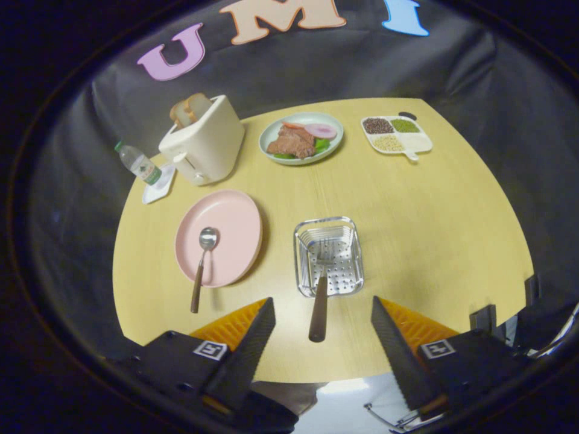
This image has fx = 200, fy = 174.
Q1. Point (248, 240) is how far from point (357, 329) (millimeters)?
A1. 257 millimeters

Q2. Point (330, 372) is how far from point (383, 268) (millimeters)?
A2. 227 millimeters

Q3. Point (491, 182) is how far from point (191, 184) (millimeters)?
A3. 800 millimeters

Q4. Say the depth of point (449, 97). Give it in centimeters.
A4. 44.0 centimeters

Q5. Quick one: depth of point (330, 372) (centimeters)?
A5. 21.8 centimeters

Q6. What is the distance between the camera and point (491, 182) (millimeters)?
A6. 295 millimeters

